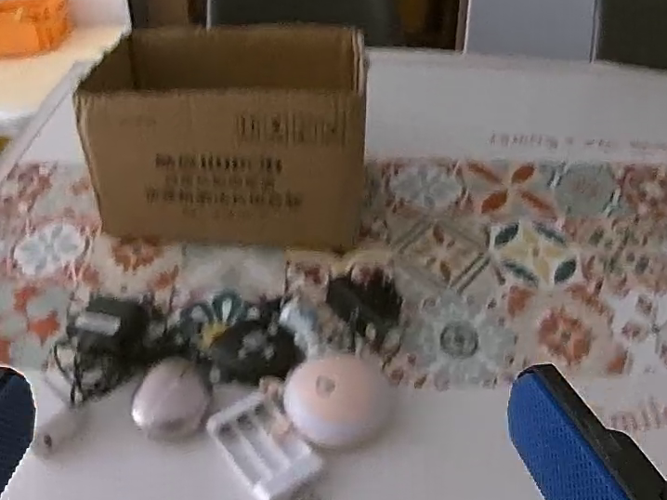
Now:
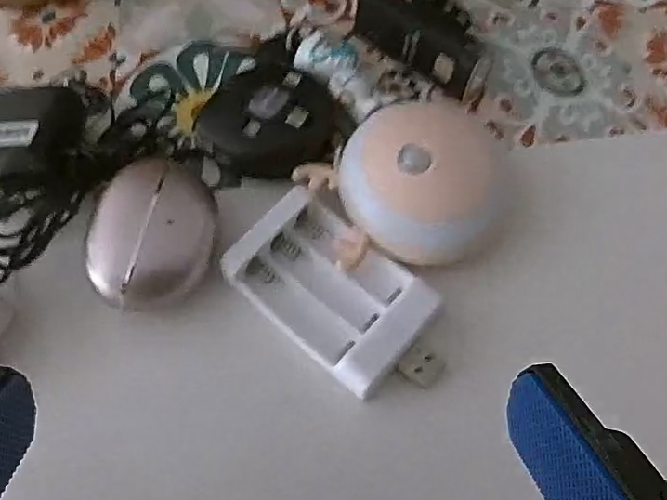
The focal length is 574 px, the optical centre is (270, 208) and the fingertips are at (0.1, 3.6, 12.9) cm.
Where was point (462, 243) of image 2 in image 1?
[345, 436]
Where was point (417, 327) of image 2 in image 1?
[304, 476]
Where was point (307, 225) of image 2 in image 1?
[261, 412]
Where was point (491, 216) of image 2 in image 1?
[368, 424]
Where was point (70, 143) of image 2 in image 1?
[136, 338]
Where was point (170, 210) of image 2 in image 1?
[185, 388]
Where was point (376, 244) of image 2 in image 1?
[295, 429]
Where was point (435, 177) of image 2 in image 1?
[335, 397]
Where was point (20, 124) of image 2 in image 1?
[109, 319]
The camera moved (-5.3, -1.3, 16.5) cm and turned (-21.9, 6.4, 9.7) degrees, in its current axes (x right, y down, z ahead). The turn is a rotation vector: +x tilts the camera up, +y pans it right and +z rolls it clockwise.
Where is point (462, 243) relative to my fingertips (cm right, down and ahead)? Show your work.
In image 1: (345, 436)
Lens distortion: significant, but it mostly cancels in the depth
Corrected for the turn = (345, 436) rotated by (21.9, -6.4, -9.7) degrees = (294, 196)
Shift in x = 294 - 462 = -168 px
Pixels from centre = 294 - 270 = 24 px
Depth = (focal length × move right - pixels from centre × move ahead) / shift = (574 × (-5.3) - 24 × 16.5) / (-168) = (-3042.2 - 396) / (-168) = -3438.2 / (-168) = 20.5 cm
Right of the camera ≈ 7.1 cm
Down from the camera ≈ 1.3 cm
Offset = (right, down, depth) - fingertips = (7.1, 1.3, 20.5) - (0.1, 3.6, 12.9) = (7.0, -2.3, 7.6) cm
Between the fingers? no
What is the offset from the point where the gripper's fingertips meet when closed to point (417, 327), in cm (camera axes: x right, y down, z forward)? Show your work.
In image 1: (304, 476)
Lens distortion: significant, but it mostly cancels in the depth
Corrected for the turn = (304, 476) rotated by (21.9, -6.4, -9.7) degrees = (262, 236)
Shift in x = 262 - 417 = -155 px
Pixels from centre = 262 - 270 = -8 px
Depth = (focal length × move right - pixels from centre × move ahead) / shift = (574 × (-5.3) - (-8) × 16.5) / (-155) = (-3042.2 - (-132)) / (-155) = -2910.2 / (-155) = 18.8 cm
Right of the camera ≈ 5.0 cm
Down from the camera ≈ 4.1 cm
Offset = (right, down, depth) - fingertips = (5.0, 4.1, 18.8) - (0.1, 3.6, 12.9) = (4.9, 0.5, 5.9) cm
Between the fingers? no
